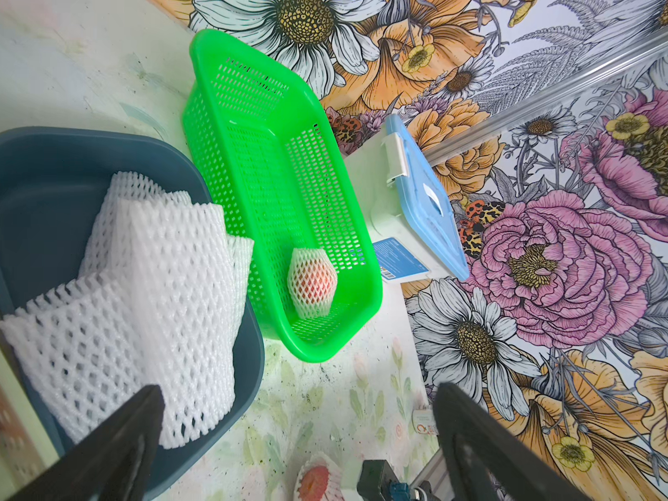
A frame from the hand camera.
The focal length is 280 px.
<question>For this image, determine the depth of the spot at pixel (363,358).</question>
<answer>about 21.6 inches</answer>
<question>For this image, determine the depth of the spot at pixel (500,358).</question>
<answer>about 29.7 inches</answer>
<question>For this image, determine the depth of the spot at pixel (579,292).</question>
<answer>about 27.3 inches</answer>
